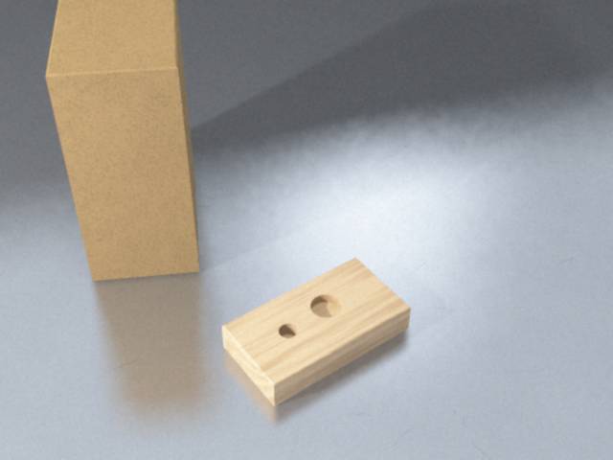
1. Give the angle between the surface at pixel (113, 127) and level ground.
90°.
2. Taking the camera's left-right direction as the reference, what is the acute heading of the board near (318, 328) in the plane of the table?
36°.
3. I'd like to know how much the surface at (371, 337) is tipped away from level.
90°.
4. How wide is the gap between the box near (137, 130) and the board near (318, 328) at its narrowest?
4.7 cm.
